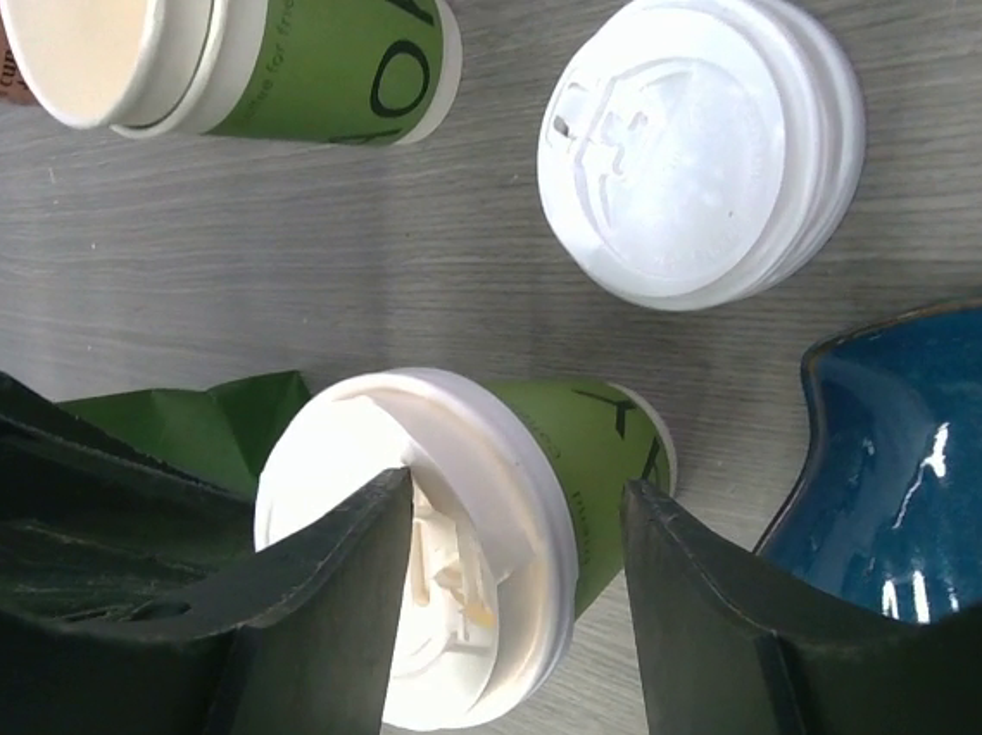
[request] Say how far the tool tip is from the white lid near 660,163.
[reply] 4.3 in
[request] Say how far the tool tip is from the glossy blue dish near 932,501.
[reply] 4.7 in
[request] Say how far the tool tip is from the green paper cup near 522,466.
[reply] 0.4 in
